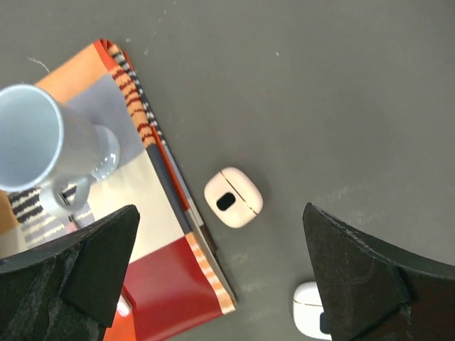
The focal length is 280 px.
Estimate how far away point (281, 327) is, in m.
0.256
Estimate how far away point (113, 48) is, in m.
0.299
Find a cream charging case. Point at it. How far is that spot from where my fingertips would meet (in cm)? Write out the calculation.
Where the fingertips would meet: at (220, 210), depth ≈ 14.9 cm
Cream charging case: at (231, 195), depth ≈ 25.4 cm
Forward = object depth - fingertip depth = 25.4 - 14.9 = 10.5 cm
Right of the fingertips ≈ 0.7 cm
Down from the fingertips ≈ 0.0 cm
Total distance = √(forward² + right² + down²) = √(10.5² + 0.7² + 0.0²) = 10.5 cm
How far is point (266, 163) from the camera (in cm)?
27.3
